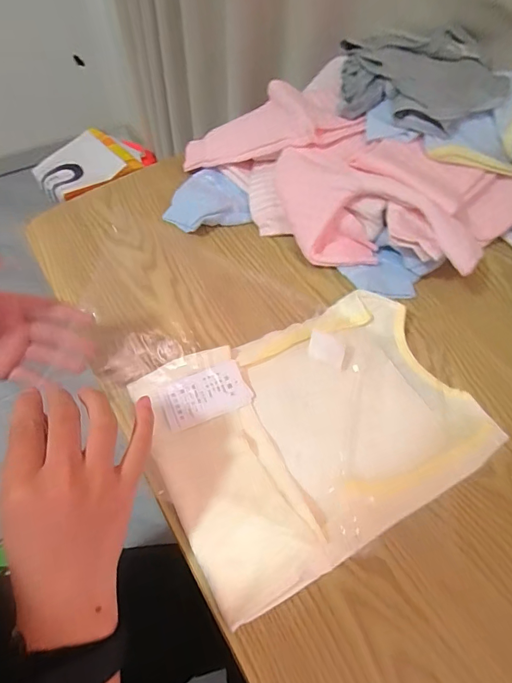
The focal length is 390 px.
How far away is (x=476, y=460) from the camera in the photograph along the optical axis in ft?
1.169

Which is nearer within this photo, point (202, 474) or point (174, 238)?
point (202, 474)

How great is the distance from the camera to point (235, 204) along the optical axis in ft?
1.650

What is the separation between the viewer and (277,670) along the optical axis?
0.889ft

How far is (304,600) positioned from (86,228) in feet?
1.580

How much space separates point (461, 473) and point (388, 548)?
0.097 meters

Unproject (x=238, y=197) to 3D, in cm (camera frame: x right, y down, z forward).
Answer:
(-2.5, -18.8, 51.5)

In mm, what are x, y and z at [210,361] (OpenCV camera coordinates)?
(-46, 20, 377)

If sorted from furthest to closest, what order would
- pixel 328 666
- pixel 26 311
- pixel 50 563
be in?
pixel 26 311, pixel 328 666, pixel 50 563

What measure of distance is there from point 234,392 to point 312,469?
0.328 ft

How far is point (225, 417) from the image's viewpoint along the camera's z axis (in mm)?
359

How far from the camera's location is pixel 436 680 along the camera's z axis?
27.0 cm

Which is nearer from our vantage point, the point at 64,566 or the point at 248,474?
the point at 64,566

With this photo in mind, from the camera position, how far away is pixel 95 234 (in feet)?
1.625

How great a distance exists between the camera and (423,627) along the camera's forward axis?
0.287 metres

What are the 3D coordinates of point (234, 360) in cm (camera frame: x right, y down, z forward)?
(-2.3, 1.9, 38.1)

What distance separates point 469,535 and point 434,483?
0.148 ft

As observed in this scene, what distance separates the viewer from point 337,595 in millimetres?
296

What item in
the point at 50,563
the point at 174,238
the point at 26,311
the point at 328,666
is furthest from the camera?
the point at 174,238

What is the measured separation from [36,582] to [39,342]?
0.198 m

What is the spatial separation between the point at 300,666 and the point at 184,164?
0.579 meters

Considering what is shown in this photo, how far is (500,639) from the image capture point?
0.931ft

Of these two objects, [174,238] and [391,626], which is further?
[174,238]
